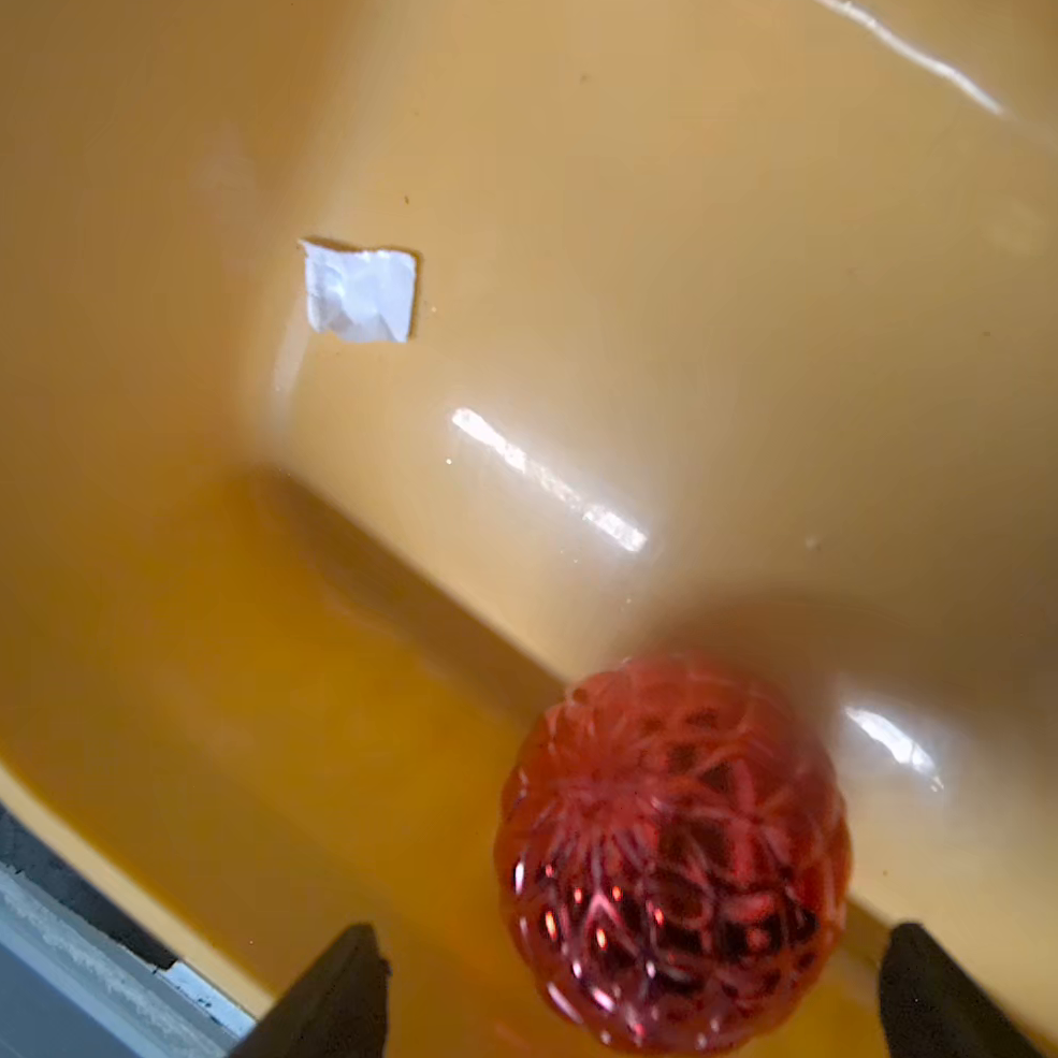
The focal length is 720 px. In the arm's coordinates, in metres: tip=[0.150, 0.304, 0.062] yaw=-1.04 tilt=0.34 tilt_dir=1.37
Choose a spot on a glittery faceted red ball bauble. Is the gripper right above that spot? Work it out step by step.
Glittery faceted red ball bauble: pixel (672, 839)
Spot straight below the gripper: (638, 954)
Offset right in the image ≈ 0.003 m
Offset up in the image ≈ 0.013 m
Image right, in the arm's axes = (cos(yaw), sin(yaw)) = (cos(-1.04), sin(-1.04)) = (0.506, -0.862)
Image up, in the arm's axes = (-sin(yaw), cos(yaw)) = (0.862, 0.506)
Move = offset right × image right + offset up × image up = 0.003 × (0.506, -0.862) + 0.013 × (0.862, 0.506) = (0.013, 0.004) m
Target = tip + move = (0.150, 0.304) + (0.013, 0.004) = (0.163, 0.308) m
Length of the move = √(0.013² + 0.004²) = 0.014 m
Lined up (within 0.02 m)? 0.014 < 0.02, so yes
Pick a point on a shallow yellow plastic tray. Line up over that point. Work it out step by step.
Shallow yellow plastic tray: pixel (988, 271)
Spot straight below the gripper: (638, 954)
Offset right in the image ≈ 0.042 m
Offset up in the image ≈ 0.085 m
Image right, in the arm's axes = (cos(yaw), sin(yaw)) = (cos(-1.04), sin(-1.04)) = (0.506, -0.862)
Image up, in the arm's axes = (-sin(yaw), cos(yaw)) = (0.862, 0.506)
Move = offset right × image right + offset up × image up = 0.042 × (0.506, -0.862) + 0.085 × (0.862, 0.506) = (0.095, 0.007) m
Target = tip + move = (0.150, 0.304) + (0.095, 0.007) = (0.245, 0.311) m
Length of the move = √(0.095² + 0.007²) = 0.095 m
Lined up before the move (within 0.02 m)? 0.095 ≥ 0.02, so no
